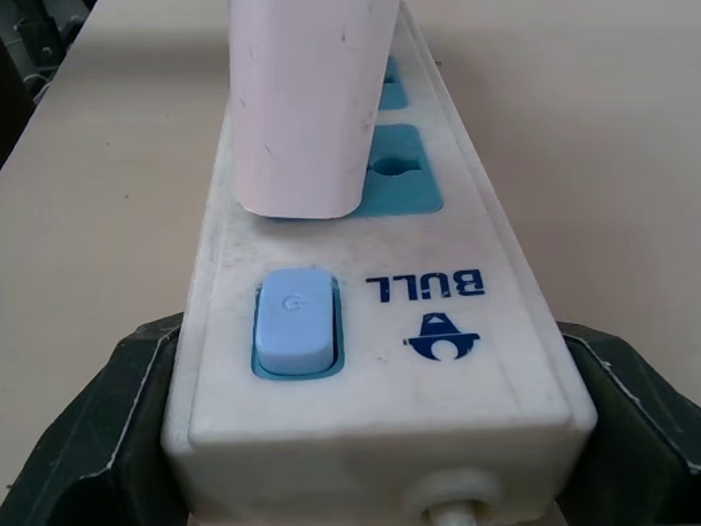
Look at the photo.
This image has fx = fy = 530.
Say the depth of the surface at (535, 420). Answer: Close to 6.5 centimeters.
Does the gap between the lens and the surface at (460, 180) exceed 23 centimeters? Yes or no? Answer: no
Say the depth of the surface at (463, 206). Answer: Close to 9.5 centimeters.
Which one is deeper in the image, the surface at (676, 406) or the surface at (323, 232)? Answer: The surface at (323, 232) lies farther out.
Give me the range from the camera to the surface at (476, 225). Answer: Approximately 9.1 centimeters.
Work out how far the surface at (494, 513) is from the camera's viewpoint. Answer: It's 7.6 centimeters away.
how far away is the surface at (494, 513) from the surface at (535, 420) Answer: It comes to 2.0 centimeters.
